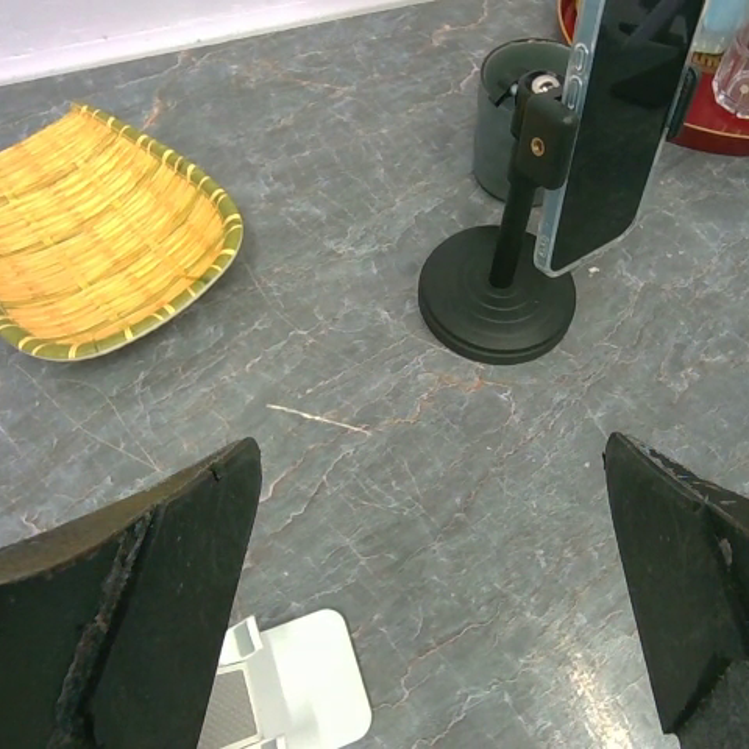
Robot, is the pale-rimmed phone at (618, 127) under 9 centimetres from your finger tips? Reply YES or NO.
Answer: NO.
